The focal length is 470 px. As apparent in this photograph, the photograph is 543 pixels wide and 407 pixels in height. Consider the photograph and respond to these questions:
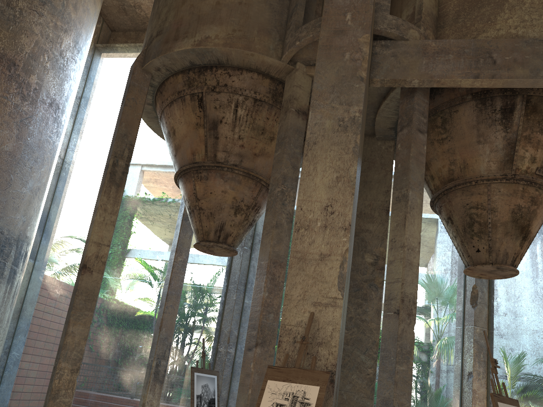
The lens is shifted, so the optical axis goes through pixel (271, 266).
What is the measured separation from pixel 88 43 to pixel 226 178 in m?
6.15

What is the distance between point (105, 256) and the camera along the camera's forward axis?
23.9ft

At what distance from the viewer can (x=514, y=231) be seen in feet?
23.6

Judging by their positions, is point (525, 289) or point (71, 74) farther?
point (525, 289)

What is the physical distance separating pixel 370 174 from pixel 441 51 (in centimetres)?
284

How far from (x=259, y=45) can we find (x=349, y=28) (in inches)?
78.9

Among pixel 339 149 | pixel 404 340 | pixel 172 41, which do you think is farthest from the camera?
pixel 172 41

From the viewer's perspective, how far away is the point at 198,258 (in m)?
44.9

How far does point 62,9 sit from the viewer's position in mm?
9692

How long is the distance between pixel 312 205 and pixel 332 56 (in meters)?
1.99

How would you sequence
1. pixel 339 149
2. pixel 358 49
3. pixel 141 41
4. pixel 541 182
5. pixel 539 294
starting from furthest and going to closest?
pixel 539 294 > pixel 141 41 > pixel 541 182 > pixel 358 49 > pixel 339 149

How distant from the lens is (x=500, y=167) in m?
7.05

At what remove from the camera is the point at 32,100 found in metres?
9.08

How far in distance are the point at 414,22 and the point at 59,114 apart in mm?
7367

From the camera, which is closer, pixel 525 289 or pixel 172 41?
pixel 172 41

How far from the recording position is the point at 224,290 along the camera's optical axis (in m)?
37.6

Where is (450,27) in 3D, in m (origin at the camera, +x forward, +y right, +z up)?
(6.98, 2.69, 3.58)

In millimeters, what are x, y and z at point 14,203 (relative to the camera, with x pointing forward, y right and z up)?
(8881, -4896, 1196)

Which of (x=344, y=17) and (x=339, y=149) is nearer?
(x=339, y=149)

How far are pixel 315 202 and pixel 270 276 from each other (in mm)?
1704

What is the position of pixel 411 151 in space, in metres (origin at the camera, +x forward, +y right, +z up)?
(6.72, 2.02, 1.66)

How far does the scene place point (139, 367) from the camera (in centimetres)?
4002

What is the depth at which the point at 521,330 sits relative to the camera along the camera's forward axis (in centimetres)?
4453
